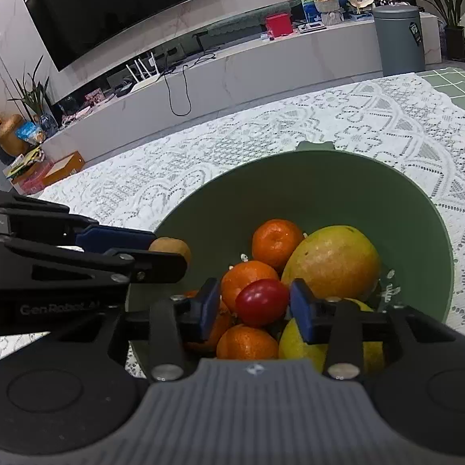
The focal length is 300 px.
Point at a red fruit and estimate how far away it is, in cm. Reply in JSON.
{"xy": [261, 303], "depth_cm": 17.4}
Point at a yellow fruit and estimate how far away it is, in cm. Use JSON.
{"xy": [337, 262], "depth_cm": 17.8}
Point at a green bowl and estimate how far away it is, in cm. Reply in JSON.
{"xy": [317, 189], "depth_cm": 23.6}
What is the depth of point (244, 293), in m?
0.18
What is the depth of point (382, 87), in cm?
45.0
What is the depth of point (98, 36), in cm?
147.4
